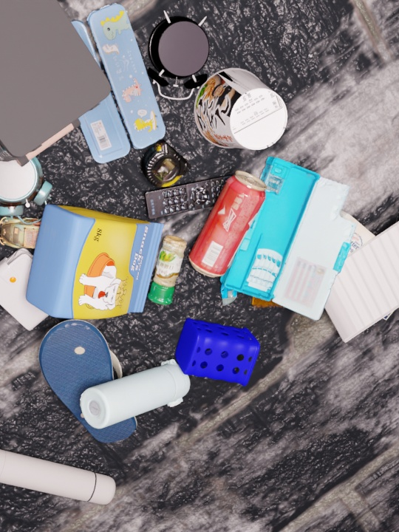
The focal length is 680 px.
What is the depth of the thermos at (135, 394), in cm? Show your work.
Opposite edges: (81, 414), (189, 377)
Real span across the view ~ 18.8 cm
Span in pixels = sqrt((189 - 81)**2 + (414 - 377)**2) = 114 px
Distance = focal length * real span / span in pixels = 680 * 18.8 / 114 = 112.1 cm
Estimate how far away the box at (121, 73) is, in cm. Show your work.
Opposite edges: (94, 11), (139, 149)
Real span across the view ~ 21.3 cm
Span in pixels = sqrt((139 - 94)**2 + (149 - 11)**2) = 145 px
Distance = focal length * real span / span in pixels = 680 * 21.3 / 145 = 99.9 cm
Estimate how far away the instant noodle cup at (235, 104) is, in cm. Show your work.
Opposite edges: (194, 108), (287, 108)
Real span across the view ~ 13.8 cm
Span in pixels = 287 - 194 = 93 px
Distance = focal length * real span / span in pixels = 680 * 13.8 / 93 = 100.9 cm
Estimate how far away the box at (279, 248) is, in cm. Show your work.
Opposite edges: (281, 158), (227, 299)
Real span across the view ~ 24.8 cm
Span in pixels = sqrt((281 - 227)**2 + (299 - 158)**2) = 151 px
Distance = focal length * real span / span in pixels = 680 * 24.8 / 151 = 111.7 cm
